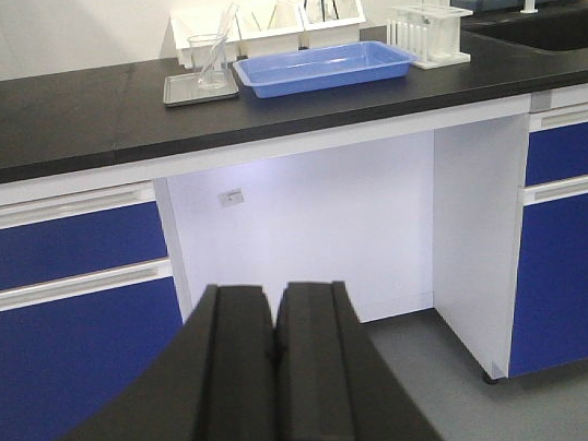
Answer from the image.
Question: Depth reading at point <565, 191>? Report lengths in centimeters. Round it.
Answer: It's about 104 centimetres away.

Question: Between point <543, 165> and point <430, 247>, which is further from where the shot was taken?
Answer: Probably point <430, 247>.

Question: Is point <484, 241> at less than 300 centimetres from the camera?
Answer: yes

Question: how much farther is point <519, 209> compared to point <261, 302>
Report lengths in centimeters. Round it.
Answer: Something like 92 centimetres.

